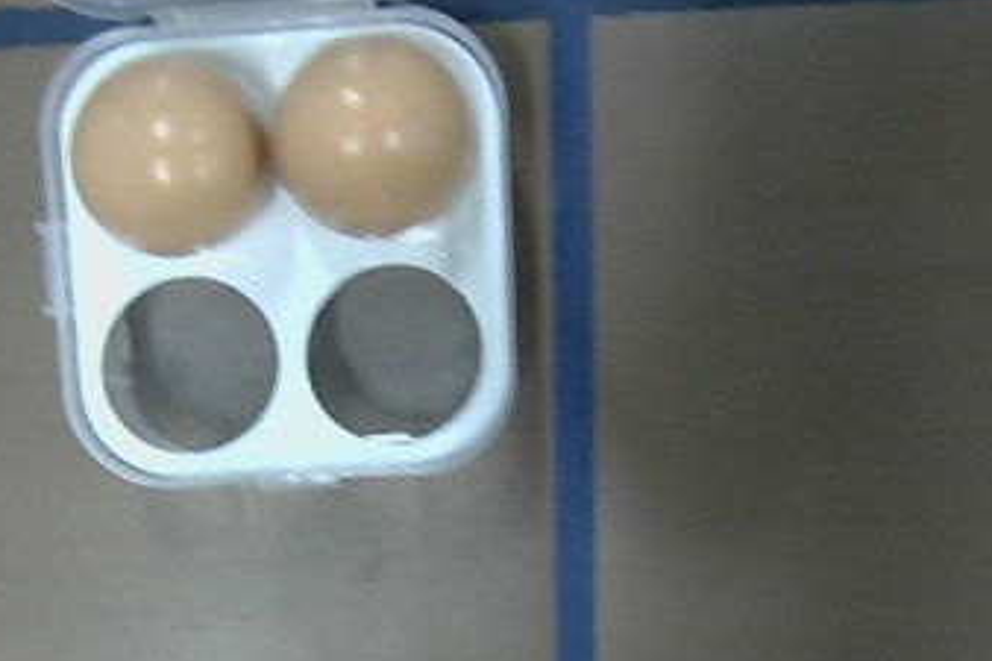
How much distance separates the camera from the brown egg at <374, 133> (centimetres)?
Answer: 28 centimetres
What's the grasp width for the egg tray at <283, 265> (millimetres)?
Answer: 110 millimetres
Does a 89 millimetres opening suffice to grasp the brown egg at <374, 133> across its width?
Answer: yes
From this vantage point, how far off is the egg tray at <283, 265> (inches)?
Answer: 12 inches
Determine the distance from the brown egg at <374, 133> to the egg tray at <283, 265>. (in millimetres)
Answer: 42 millimetres
